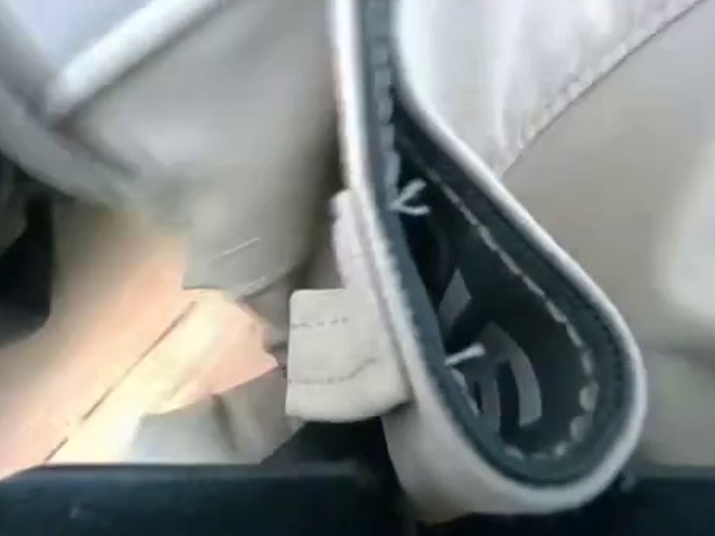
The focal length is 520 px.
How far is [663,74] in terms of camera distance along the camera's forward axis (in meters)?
0.14

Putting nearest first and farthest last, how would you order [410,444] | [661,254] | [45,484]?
[45,484] → [410,444] → [661,254]

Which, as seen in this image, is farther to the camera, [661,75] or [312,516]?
[661,75]

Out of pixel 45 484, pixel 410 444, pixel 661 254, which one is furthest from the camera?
pixel 661 254

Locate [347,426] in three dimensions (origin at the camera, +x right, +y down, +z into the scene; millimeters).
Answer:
(-1, 21, 67)

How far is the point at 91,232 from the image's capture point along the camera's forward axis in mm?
153

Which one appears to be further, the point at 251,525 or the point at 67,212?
the point at 67,212

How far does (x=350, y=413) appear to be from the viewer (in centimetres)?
6.5

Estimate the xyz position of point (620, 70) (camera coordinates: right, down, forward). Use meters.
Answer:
(0.069, -0.052, 0.136)

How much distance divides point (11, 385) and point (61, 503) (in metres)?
0.15

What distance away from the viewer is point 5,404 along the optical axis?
0.15m

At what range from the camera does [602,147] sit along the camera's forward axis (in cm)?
13.4

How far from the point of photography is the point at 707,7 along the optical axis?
137mm

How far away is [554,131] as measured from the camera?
0.13 m

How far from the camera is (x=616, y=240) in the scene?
0.428 feet

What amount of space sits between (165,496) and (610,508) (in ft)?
0.10

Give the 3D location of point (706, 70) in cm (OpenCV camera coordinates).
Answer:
(9.2, -5.2, 13.6)

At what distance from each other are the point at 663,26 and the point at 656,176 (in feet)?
0.13

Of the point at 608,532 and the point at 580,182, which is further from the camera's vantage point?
the point at 580,182

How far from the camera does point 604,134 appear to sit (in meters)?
0.13

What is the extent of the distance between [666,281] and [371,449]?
0.10 metres

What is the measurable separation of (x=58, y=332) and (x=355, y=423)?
0.12 m
